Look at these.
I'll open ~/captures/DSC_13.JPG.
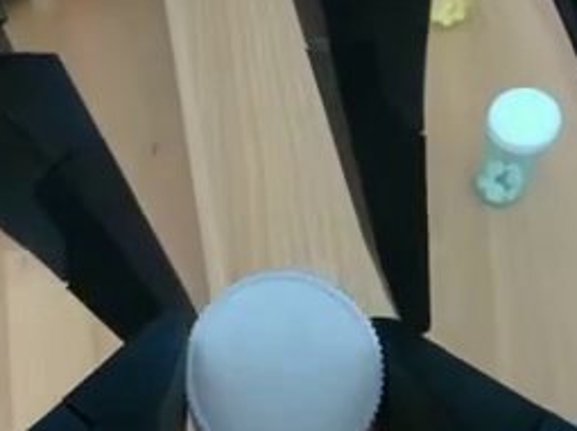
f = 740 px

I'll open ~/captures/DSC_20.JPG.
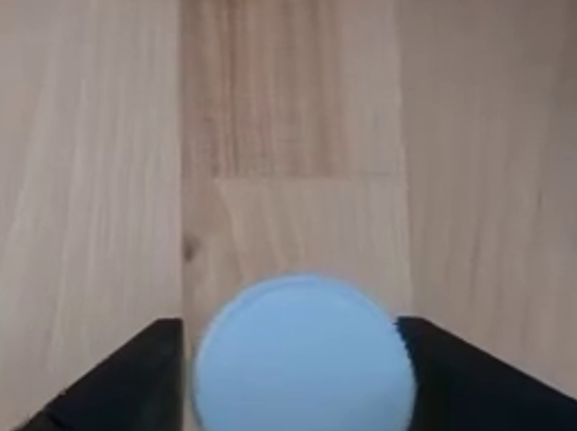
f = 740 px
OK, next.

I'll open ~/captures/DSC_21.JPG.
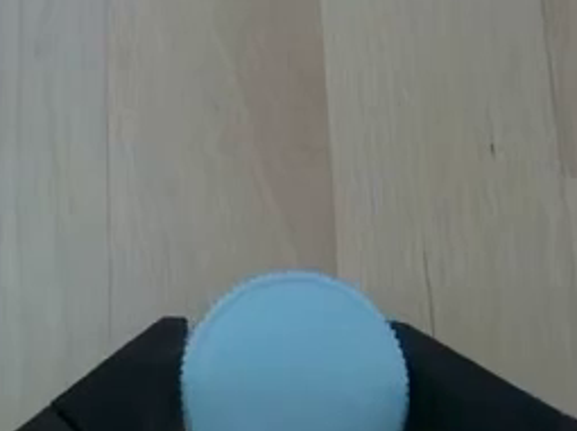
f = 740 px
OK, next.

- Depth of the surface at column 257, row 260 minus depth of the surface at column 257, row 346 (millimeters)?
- by 57mm
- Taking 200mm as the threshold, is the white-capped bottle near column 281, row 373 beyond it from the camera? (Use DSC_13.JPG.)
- No
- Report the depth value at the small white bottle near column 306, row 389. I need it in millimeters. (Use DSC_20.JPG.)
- 88mm, roughly.
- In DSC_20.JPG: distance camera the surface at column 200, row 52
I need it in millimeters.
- About 157mm from the camera.
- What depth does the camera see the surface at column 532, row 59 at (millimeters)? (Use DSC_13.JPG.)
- I'd say 375mm.
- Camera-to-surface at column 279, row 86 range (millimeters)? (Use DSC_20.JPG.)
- I'd estimate 158mm.
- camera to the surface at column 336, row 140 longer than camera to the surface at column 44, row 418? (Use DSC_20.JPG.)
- Yes
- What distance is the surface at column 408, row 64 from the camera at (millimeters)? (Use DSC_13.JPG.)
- Around 111mm.
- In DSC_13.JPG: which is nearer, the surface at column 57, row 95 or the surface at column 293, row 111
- Going with the surface at column 57, row 95.
